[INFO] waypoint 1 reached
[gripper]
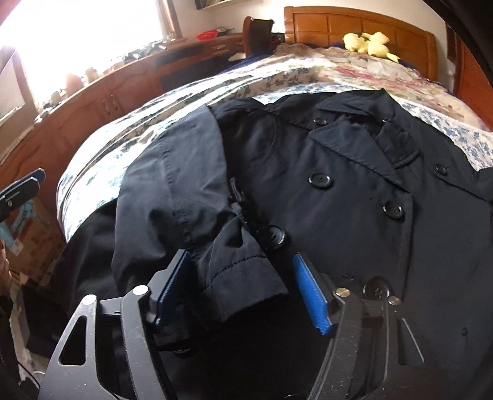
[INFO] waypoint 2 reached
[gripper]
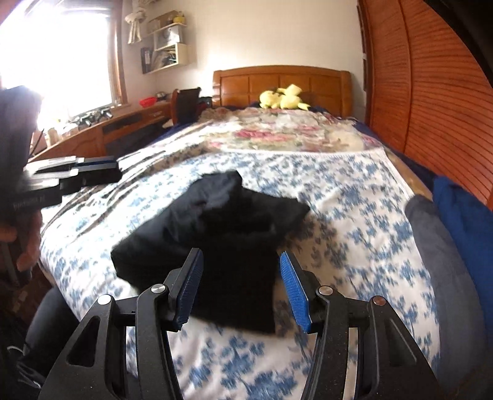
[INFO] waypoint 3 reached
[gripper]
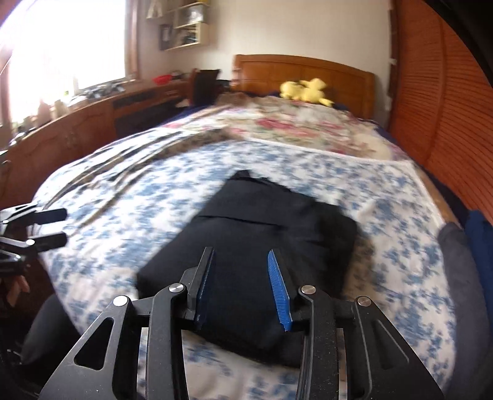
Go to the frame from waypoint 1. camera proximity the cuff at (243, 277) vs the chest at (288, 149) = The cuff
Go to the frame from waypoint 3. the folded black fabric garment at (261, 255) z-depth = 21.2 centimetres
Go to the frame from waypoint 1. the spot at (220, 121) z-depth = 25.8 centimetres
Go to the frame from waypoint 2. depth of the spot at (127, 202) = 49.5 centimetres
